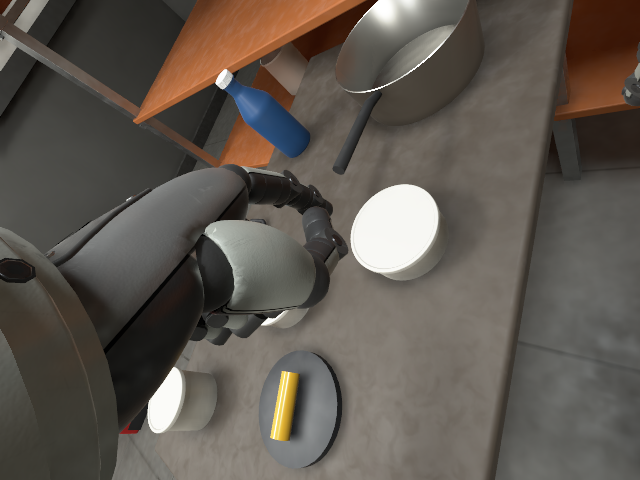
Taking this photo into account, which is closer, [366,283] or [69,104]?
[366,283]

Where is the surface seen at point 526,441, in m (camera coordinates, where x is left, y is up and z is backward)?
(-0.577, -0.563, -0.917)

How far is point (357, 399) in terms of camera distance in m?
0.51

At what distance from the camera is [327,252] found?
0.12 m

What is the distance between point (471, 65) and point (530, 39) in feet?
0.33

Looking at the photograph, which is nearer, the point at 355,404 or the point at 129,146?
the point at 355,404

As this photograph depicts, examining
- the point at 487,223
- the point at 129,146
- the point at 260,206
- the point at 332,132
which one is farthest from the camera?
the point at 129,146

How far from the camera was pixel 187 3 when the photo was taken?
9.986 ft

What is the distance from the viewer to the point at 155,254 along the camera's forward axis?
0.06 m

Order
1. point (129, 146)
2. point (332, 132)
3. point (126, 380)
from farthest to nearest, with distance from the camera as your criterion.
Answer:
point (129, 146) > point (332, 132) > point (126, 380)

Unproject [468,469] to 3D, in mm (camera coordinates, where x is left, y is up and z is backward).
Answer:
(-176, -273, -390)

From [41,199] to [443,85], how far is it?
3102 millimetres

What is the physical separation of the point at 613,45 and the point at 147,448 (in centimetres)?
276.4

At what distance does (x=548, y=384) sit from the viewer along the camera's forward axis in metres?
0.94

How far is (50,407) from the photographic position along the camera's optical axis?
36mm

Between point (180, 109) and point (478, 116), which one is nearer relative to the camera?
point (478, 116)

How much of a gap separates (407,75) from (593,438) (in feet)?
3.28

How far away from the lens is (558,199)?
110.6 centimetres

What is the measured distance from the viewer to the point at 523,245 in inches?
17.67

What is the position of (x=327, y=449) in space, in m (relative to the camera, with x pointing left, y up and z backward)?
(-0.012, -0.321, -0.503)

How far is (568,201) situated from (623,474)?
756mm

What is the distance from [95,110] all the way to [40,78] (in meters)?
0.38

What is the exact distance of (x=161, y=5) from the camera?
122.02 inches
